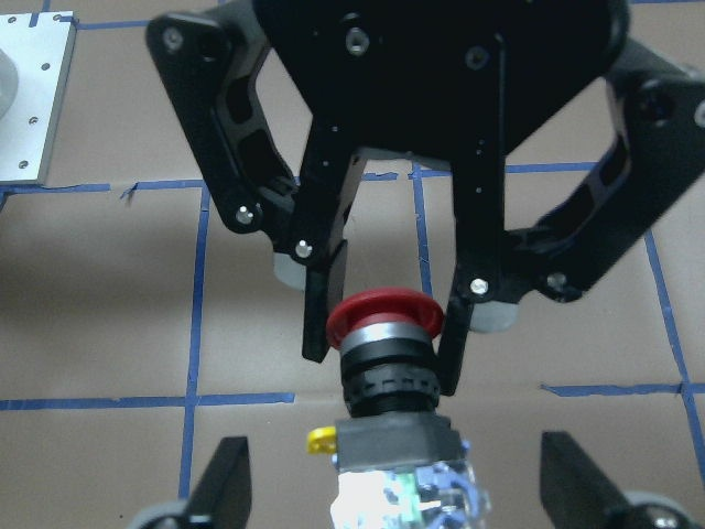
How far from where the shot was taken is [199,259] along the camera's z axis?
0.554m

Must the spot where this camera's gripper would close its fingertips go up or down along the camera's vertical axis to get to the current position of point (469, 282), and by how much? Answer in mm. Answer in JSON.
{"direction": "up", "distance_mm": 53}

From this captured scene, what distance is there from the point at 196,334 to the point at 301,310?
0.360ft

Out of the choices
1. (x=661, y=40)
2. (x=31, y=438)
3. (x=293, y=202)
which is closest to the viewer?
(x=293, y=202)

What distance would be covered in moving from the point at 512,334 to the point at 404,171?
0.703ft

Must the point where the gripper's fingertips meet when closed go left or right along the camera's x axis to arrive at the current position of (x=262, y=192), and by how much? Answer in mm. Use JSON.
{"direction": "left", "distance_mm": 39}

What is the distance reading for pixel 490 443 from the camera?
1.575 ft

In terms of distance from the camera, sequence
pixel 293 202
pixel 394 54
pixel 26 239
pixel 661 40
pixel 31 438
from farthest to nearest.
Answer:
pixel 661 40
pixel 26 239
pixel 31 438
pixel 293 202
pixel 394 54

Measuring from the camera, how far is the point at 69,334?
0.530 metres

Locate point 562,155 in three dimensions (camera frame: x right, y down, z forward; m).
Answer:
(0.236, -0.124, 0.582)

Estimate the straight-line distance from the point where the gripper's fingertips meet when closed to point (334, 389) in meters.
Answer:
0.349

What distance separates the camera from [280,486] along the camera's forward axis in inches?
18.65

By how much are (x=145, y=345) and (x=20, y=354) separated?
131 mm

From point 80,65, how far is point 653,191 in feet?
2.349

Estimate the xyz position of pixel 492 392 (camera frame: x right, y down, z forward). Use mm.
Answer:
(134, 124, 496)

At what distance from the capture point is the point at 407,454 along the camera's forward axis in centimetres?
12.9

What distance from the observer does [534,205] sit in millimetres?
562

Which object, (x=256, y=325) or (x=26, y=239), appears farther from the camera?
(x=26, y=239)

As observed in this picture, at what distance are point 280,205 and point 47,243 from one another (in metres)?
0.522

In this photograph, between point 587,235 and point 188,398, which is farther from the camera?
point 188,398

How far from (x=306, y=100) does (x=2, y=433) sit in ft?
1.764

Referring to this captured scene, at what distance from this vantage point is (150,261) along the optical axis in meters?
0.555

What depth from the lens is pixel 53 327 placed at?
1.749 ft

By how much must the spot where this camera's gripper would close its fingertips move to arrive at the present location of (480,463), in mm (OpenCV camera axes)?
(105, 126, 314)

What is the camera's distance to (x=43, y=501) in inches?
18.70

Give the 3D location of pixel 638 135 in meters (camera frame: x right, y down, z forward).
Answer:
(0.064, -0.029, 0.115)

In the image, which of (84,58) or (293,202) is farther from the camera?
(84,58)
